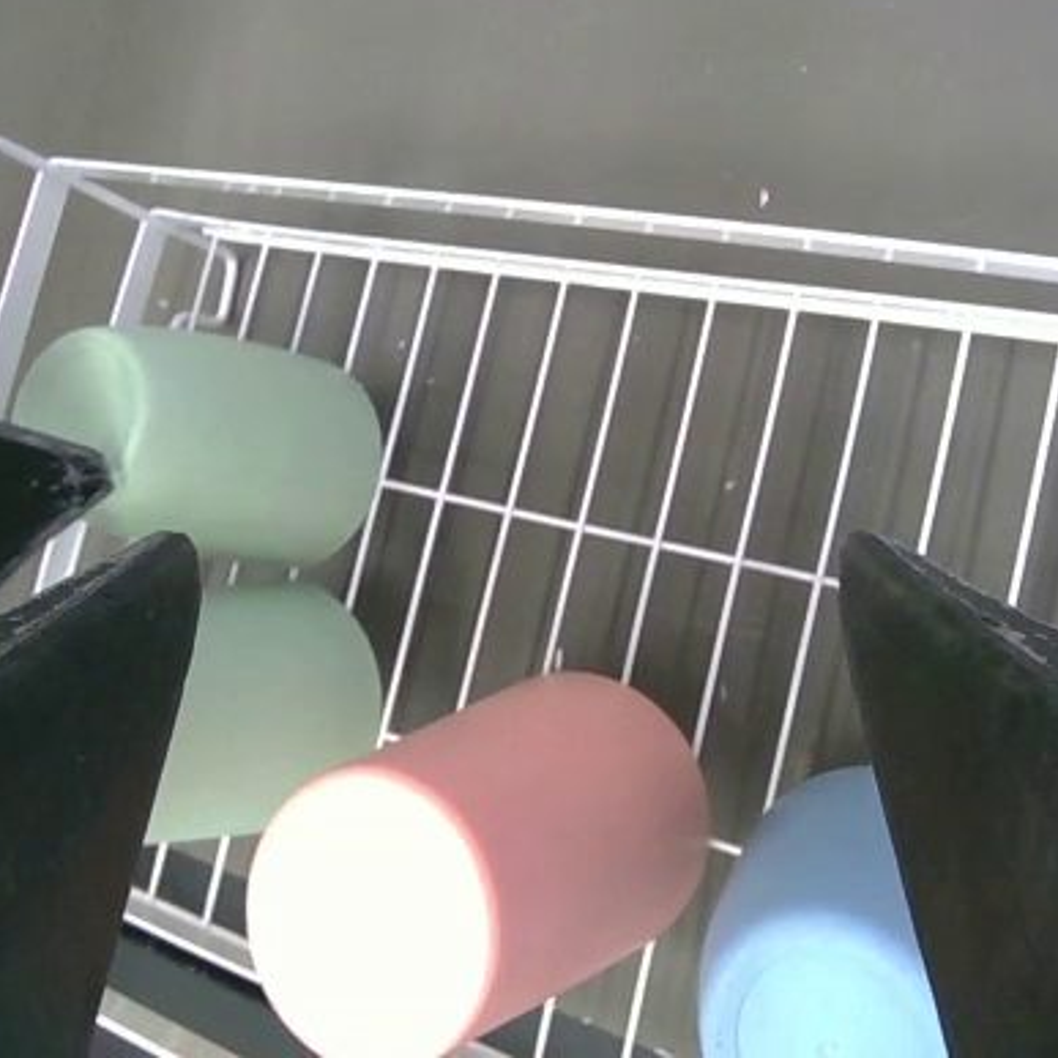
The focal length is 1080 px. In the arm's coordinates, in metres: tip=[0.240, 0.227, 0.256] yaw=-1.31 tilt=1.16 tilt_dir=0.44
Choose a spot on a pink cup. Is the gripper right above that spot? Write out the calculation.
Pink cup: pixel (479, 865)
Spot straight below the gripper: (795, 629)
Error right in the picture ≈ -0.038 m
Error up in the picture ≈ -0.053 m
Picture right, in the arm's axes = (cos(yaw), sin(yaw)) = (cos(-1.31), sin(-1.31)) = (0.258, -0.966)
Picture up, in the arm's axes = (-sin(yaw), cos(yaw)) = (0.966, 0.258)
Move = error right × picture right + error up × picture up = -0.038 × (0.258, -0.966) + (-0.053) × (0.966, 0.258) = (-0.061, 0.023) m
Goal = tip + move = (0.240, 0.227) + (-0.061, 0.023) = (0.179, 0.250) m
Length of the move = √((-0.061)² + 0.023²) = 0.065 m
Lined up (within 0.02 m)? 0.065 ≥ 0.02, so no
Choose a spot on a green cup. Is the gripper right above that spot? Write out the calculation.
Green cup: pixel (236, 444)
Spot straight below the gripper: (795, 629)
Error right in the picture ≈ -0.144 m
Error up in the picture ≈ 0.052 m
Picture right, in the arm's axes = (cos(yaw), sin(yaw)) = (cos(-1.31), sin(-1.31)) = (0.258, -0.966)
Picture up, in the arm's axes = (-sin(yaw), cos(yaw)) = (0.966, 0.258)
Move = error right × picture right + error up × picture up = -0.144 × (0.258, -0.966) + 0.052 × (0.966, 0.258) = (0.013, 0.153) m
Goal = tip + move = (0.240, 0.227) + (0.013, 0.153) = (0.253, 0.380) m
Length of the move = √(0.013² + 0.153²) = 0.154 m
Lined up (within 0.02 m)? 0.154 ≥ 0.02, so no
